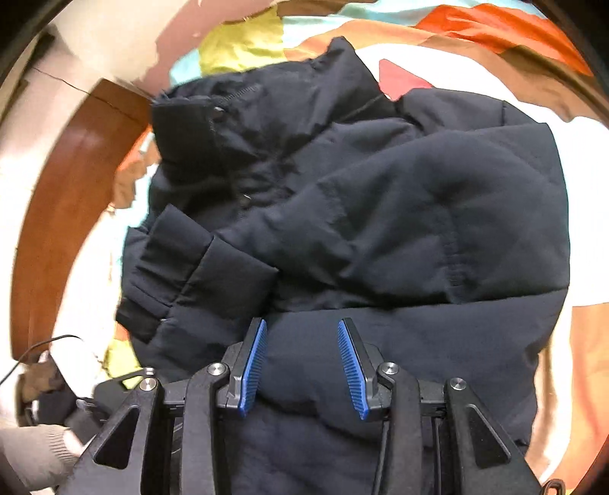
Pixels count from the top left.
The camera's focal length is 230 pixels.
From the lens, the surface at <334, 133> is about 169 millimeters away.
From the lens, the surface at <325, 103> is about 167 millimeters away.
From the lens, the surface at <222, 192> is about 230 millimeters away.
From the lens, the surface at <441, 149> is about 105 millimeters away.
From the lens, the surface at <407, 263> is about 127 millimeters away.
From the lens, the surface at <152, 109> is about 171 millimeters away.
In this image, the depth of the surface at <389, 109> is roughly 159 millimeters.
